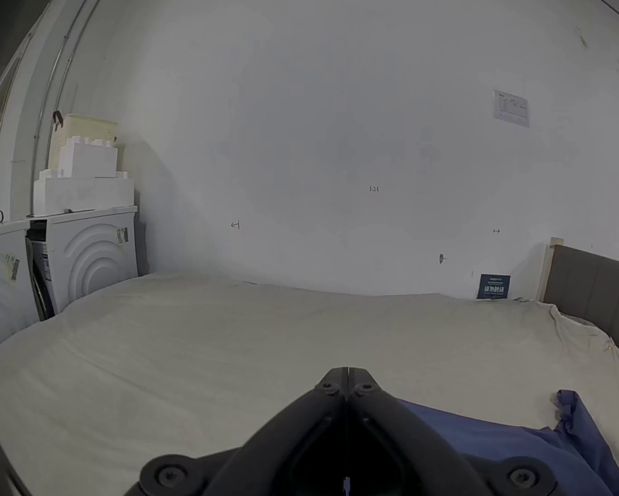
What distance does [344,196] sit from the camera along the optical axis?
110.7cm

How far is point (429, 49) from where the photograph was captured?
0.906 m

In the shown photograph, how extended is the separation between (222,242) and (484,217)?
1.268 m

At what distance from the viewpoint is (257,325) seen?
0.752 m

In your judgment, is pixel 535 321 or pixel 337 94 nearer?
pixel 535 321

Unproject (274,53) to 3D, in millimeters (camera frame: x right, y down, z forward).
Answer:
(-213, -974, 1058)

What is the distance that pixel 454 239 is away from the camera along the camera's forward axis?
1036mm

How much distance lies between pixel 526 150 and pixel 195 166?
65.82 inches

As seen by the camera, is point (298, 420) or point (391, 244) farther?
point (391, 244)

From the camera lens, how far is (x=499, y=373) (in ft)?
1.508

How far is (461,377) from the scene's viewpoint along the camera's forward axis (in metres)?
0.476

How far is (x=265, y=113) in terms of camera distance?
44.02 inches

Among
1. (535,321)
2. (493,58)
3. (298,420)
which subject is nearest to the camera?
(298,420)

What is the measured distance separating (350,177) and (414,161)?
0.973 feet

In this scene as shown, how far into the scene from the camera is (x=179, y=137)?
4.029ft

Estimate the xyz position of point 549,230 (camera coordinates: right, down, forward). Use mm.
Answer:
(1204, -107, 911)

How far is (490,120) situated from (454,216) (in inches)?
20.38

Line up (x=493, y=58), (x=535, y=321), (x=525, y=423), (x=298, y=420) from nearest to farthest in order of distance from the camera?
(x=298, y=420) → (x=525, y=423) → (x=535, y=321) → (x=493, y=58)

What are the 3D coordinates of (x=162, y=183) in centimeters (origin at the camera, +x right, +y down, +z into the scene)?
(-83.3, -36.3, 128.8)

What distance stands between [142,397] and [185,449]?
167 millimetres

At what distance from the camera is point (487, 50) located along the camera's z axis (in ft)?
2.718

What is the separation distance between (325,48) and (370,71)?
262mm

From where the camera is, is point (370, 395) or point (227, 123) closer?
point (370, 395)
